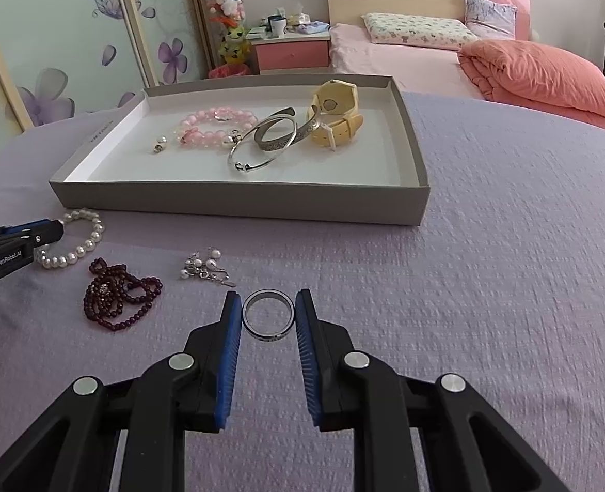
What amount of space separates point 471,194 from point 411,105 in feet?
0.527

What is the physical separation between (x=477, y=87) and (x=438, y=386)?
1.415 metres

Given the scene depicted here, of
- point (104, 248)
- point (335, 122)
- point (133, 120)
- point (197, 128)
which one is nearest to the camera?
point (104, 248)

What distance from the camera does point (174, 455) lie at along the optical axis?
4.7 centimetres

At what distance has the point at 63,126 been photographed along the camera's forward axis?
0.401m

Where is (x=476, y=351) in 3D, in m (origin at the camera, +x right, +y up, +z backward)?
(0.099, -0.061, -0.154)

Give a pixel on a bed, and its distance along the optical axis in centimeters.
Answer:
(450, 49), 136.3 centimeters

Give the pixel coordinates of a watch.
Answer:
(334, 111)

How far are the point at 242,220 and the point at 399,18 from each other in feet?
6.354

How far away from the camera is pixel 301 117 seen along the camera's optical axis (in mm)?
320

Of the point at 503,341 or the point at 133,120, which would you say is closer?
the point at 503,341

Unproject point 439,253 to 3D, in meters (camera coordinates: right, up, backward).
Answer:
(0.092, -0.006, -0.200)

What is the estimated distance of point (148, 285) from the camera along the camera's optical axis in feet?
0.625

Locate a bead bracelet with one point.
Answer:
[213, 124]

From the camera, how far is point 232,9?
60.69 inches

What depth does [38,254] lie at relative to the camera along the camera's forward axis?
210mm

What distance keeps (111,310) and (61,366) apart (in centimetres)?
5.5

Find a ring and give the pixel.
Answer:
[268, 314]

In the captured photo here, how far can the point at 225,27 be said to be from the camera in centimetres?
164.5

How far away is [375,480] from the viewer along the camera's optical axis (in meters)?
0.044

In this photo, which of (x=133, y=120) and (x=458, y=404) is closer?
(x=458, y=404)
